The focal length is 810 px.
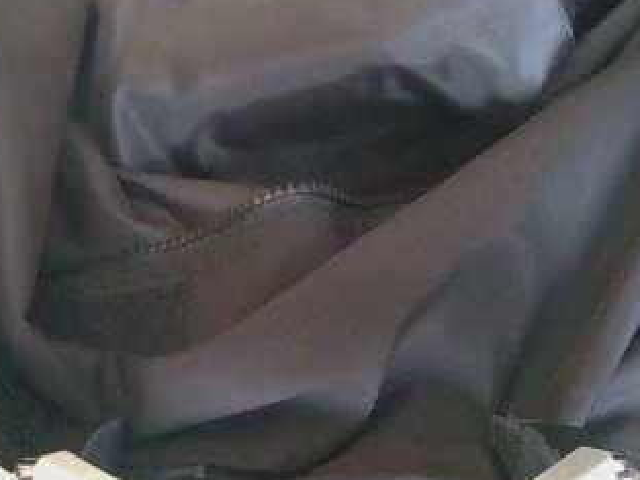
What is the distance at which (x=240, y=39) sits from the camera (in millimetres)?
265

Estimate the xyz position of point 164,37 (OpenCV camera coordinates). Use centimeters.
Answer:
(-5.4, -7.0, 27.6)

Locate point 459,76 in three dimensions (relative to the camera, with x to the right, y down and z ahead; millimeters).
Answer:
(44, -52, 262)

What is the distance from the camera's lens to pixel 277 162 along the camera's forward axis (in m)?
0.275

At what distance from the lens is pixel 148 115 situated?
267 millimetres

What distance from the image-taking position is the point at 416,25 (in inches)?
10.00

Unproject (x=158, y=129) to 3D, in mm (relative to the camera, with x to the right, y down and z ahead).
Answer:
(-54, -37, 268)

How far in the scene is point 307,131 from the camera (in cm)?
27.0

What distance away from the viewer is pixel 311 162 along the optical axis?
10.83 inches

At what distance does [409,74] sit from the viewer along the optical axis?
10.19 inches

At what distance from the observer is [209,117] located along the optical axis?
26.5cm

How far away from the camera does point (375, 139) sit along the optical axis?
276 mm
